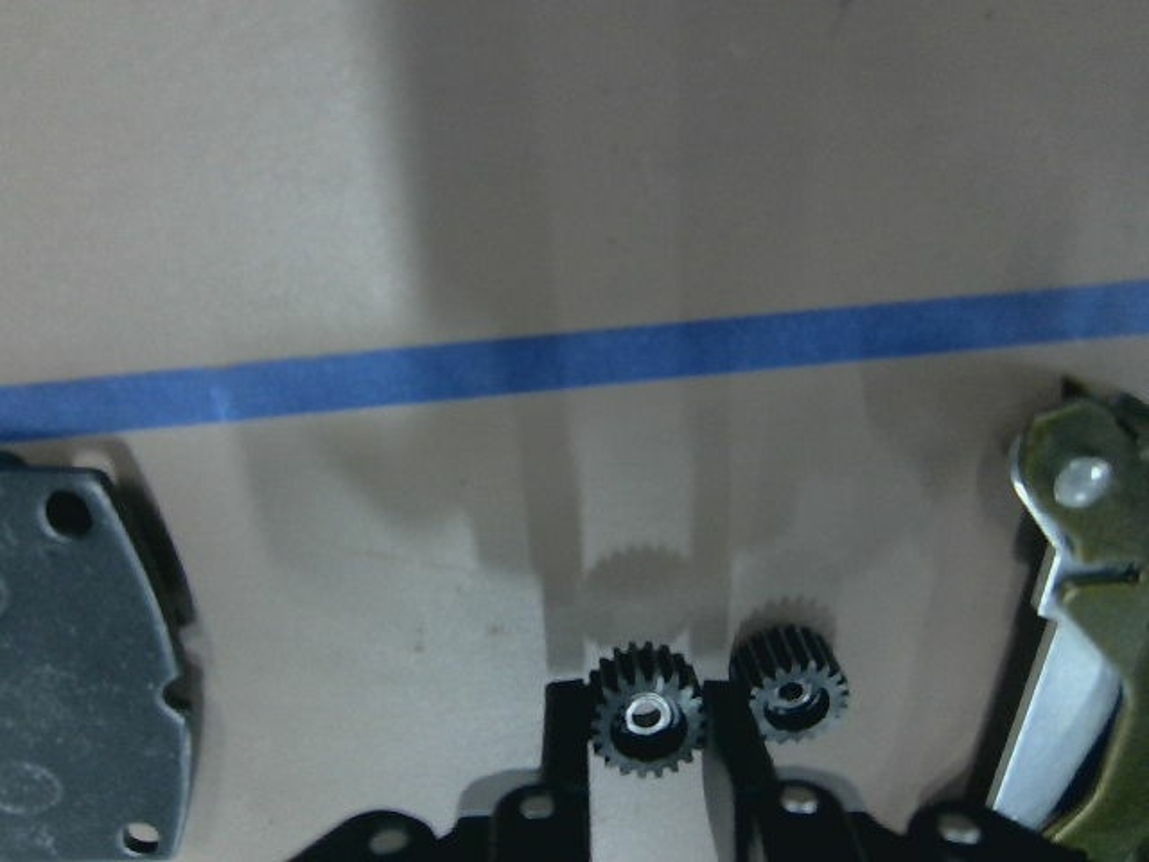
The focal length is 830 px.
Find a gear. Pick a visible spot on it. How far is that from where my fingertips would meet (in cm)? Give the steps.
Where the fingertips would meet: at (643, 733), depth ≈ 16.0 cm
Gear: at (649, 726), depth ≈ 15.6 cm
Ahead = object depth - fingertip depth = 15.6 - 16.0 = -0.4 cm
Right of the fingertips ≈ 0.1 cm
Down from the fingertips ≈ -0.3 cm
Straight-line distance = √(ahead² + right² + down²) = √((-0.4)² + 0.1² + (-0.3)²) = 0.5 cm
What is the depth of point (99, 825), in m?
0.162
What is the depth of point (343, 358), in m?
0.134
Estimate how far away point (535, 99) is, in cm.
12.0
